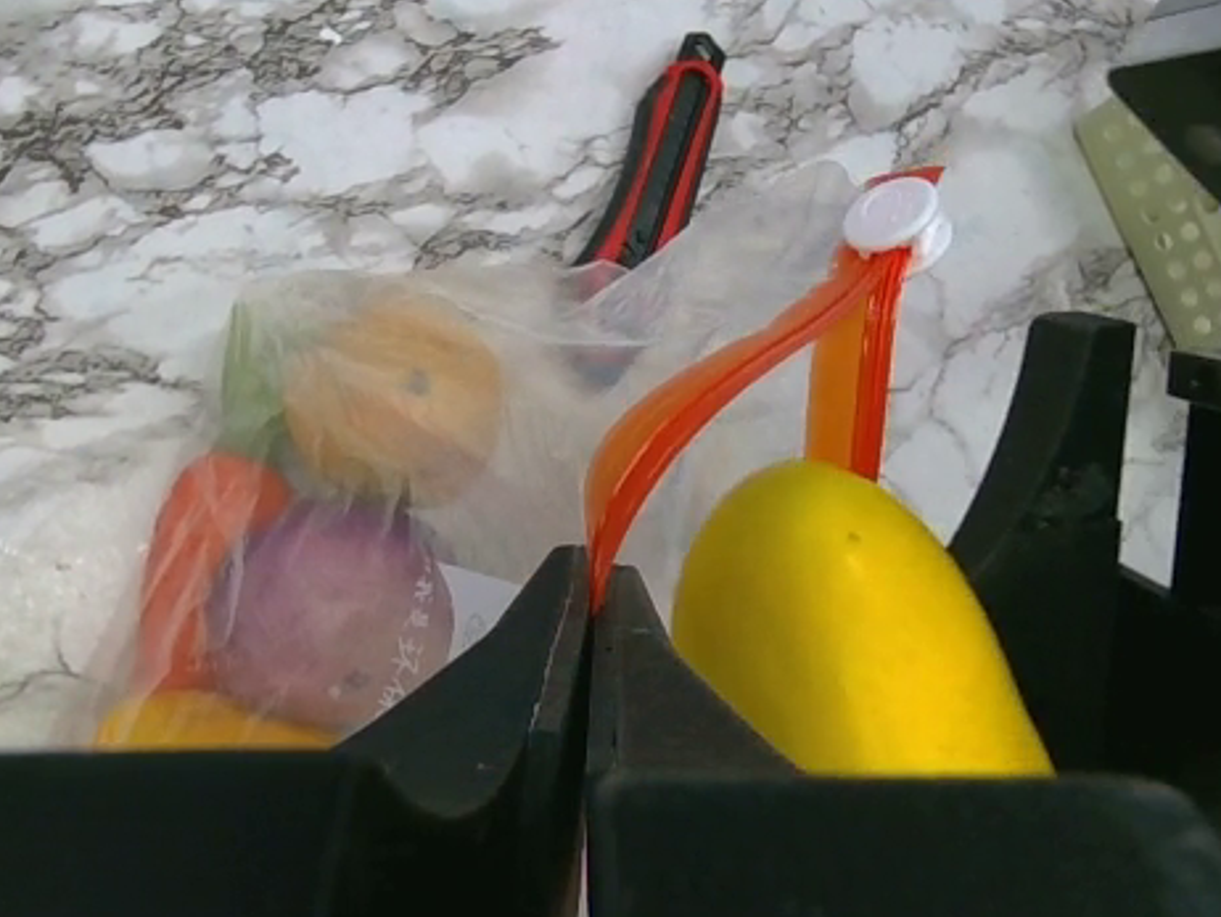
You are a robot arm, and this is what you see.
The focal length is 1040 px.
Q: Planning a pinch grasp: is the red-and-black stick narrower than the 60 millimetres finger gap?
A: Yep.
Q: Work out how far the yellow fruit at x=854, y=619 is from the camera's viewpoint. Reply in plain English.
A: The camera sees the yellow fruit at x=854, y=619 at a depth of 137 millimetres.
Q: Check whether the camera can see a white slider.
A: Yep.
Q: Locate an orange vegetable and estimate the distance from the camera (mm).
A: x=191, y=566, 334 millimetres
